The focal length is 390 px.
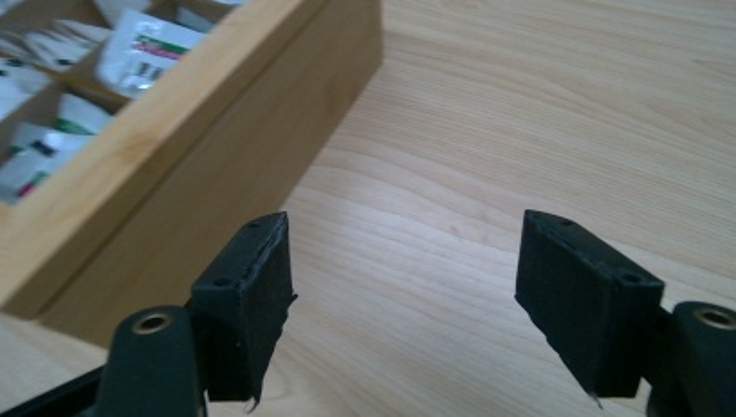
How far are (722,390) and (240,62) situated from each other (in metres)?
0.157

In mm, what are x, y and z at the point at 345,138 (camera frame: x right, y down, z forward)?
(-14, -43, 241)

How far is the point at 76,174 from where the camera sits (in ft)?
0.400

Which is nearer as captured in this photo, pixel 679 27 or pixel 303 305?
pixel 303 305

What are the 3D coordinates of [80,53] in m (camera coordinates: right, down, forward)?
(-0.136, -0.073, 0.184)

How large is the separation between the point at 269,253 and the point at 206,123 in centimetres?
8.2

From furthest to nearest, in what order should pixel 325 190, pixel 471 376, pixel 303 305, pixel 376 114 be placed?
pixel 376 114
pixel 325 190
pixel 303 305
pixel 471 376

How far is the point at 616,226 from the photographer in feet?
0.652

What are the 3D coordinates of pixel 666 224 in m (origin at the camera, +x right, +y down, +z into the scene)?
(0.153, 0.008, 0.198)

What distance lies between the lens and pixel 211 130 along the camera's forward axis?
0.482 feet

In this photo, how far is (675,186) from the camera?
0.686ft

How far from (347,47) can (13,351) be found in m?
0.223

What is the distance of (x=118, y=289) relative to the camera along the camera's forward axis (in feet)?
0.435

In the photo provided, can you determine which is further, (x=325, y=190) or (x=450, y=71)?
(x=450, y=71)

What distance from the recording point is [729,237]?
0.192 meters

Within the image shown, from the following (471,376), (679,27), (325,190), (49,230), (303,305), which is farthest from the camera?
(679,27)

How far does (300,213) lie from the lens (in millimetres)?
213

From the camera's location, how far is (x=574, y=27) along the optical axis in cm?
28.5

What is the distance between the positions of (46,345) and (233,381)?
170 millimetres

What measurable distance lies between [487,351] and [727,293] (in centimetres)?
11.5

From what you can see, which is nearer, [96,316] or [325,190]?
[96,316]

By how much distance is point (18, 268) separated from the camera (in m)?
0.105

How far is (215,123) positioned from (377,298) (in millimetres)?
104
